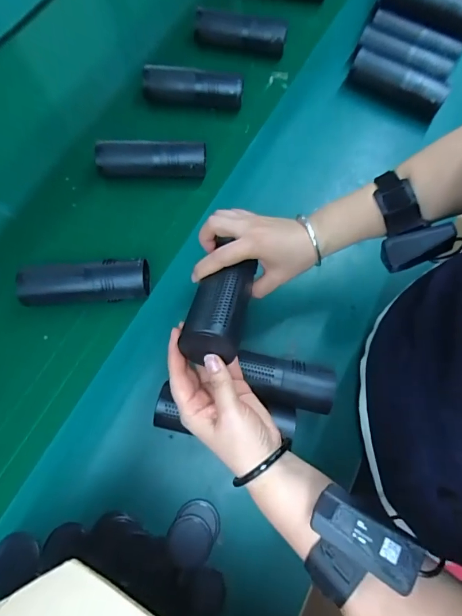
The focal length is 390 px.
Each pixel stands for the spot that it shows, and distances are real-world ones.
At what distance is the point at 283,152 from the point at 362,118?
0.16m

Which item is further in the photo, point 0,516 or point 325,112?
point 325,112

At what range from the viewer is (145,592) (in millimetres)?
452

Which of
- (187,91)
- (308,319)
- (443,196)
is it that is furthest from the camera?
(187,91)

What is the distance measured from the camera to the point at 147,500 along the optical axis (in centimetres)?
48.6

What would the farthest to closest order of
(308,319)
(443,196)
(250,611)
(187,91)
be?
1. (187,91)
2. (308,319)
3. (250,611)
4. (443,196)

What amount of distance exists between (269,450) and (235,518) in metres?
0.19

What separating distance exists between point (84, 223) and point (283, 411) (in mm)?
409

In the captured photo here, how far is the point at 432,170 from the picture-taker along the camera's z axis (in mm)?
354

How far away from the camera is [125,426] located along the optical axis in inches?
19.72

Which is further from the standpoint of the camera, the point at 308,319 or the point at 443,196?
the point at 308,319

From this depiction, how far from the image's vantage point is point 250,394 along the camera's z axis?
39.2 centimetres

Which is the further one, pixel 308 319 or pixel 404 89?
pixel 404 89

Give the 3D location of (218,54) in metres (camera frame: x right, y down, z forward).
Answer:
(-0.024, -0.476, 0.681)

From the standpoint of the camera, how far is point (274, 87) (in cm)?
65.7

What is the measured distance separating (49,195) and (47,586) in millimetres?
513

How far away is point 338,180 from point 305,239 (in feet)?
0.89

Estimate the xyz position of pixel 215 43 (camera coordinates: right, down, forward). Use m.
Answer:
(-0.030, -0.492, 0.675)

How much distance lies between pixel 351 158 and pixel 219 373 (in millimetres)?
459

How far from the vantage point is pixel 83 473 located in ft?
1.62

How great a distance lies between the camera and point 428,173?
35.6 centimetres

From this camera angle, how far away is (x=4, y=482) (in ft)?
1.64

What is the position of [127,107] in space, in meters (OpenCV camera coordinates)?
(-0.181, -0.351, 0.648)
